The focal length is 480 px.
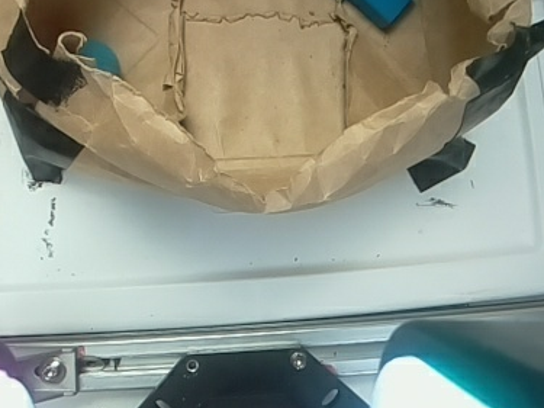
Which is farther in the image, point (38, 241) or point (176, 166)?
point (38, 241)

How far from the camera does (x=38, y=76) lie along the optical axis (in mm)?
170

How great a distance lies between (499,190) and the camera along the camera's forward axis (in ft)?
1.101

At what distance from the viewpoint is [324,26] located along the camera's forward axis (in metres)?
0.313

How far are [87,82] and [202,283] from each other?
0.167 m

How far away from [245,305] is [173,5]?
197 millimetres

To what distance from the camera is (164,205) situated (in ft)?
0.988

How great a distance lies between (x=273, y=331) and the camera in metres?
0.304

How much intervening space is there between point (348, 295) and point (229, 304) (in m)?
0.075

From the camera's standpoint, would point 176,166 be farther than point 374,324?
No

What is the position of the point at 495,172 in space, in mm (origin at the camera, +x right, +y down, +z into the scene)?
(147, -21, 336)

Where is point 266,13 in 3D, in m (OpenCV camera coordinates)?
(-0.003, -0.122, 0.309)

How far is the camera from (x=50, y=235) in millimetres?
292

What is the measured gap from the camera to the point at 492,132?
1.109 ft

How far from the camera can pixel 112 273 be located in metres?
0.295

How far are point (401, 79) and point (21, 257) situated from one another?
26.8 cm

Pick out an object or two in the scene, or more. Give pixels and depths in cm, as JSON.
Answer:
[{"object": "white worktop", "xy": [251, 262], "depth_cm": 30.6}]
